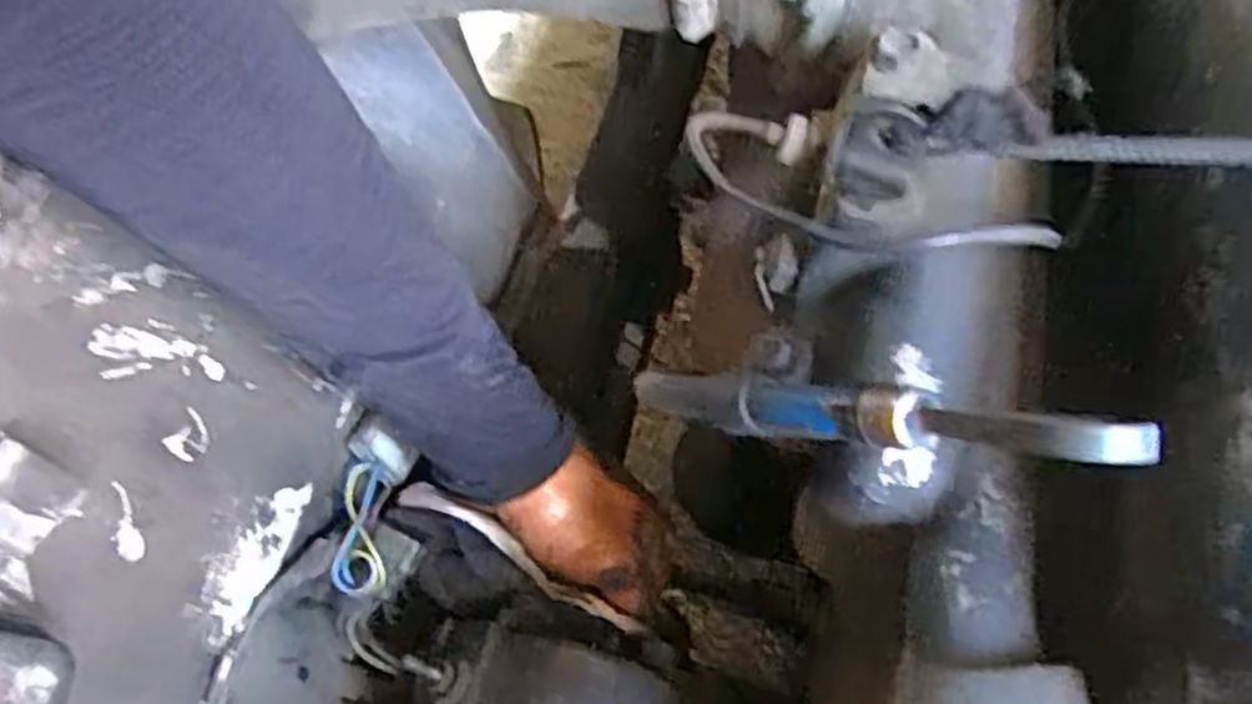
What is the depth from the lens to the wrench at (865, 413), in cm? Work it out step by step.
Edge pixels: (634, 393), (1162, 446)
Real span across the line of sight: about 12.9 cm
Span in the image = sqrt((1162 - 634)^2 + (446 - 393)^2) = 531 px
Focal length: about 920 px
Depth = focal length * real span / span in the image = 920 * 12.9 / 531 = 22.4 cm
